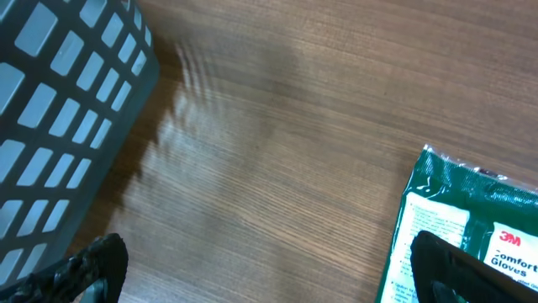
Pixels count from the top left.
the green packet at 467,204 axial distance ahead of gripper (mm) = 121
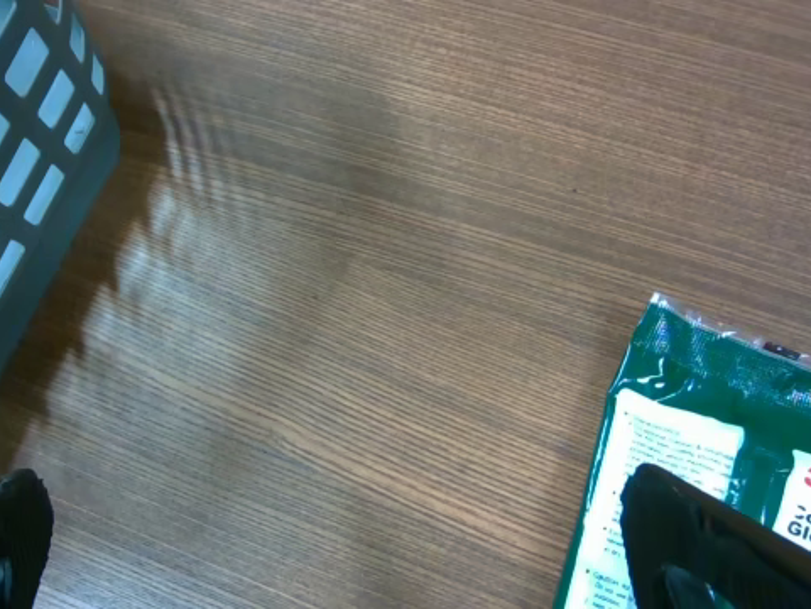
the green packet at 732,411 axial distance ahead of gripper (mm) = 120
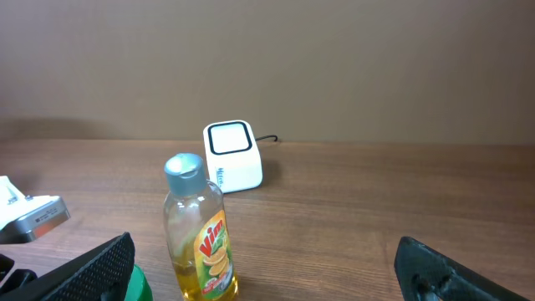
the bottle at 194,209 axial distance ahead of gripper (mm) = 115
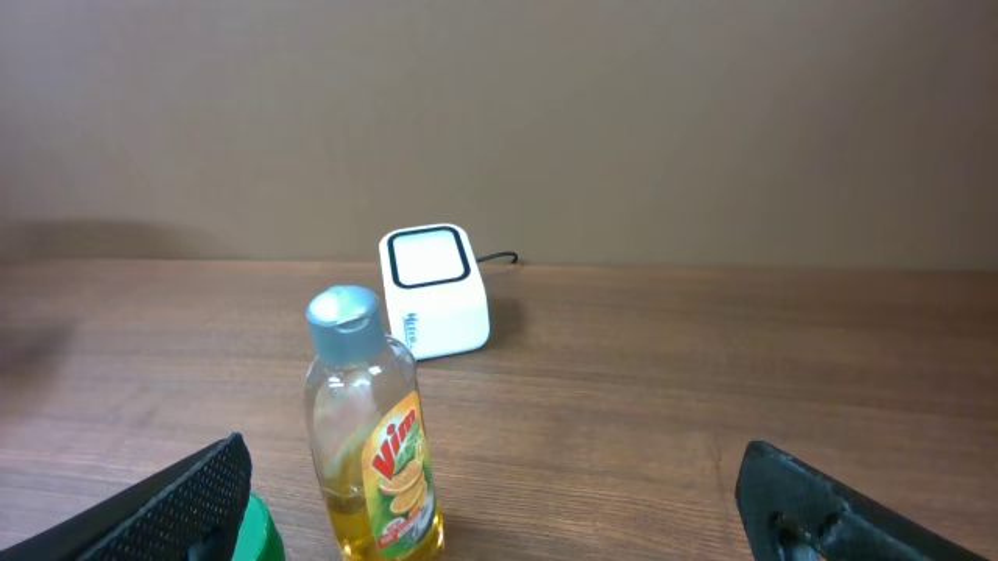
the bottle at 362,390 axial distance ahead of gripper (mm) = 115
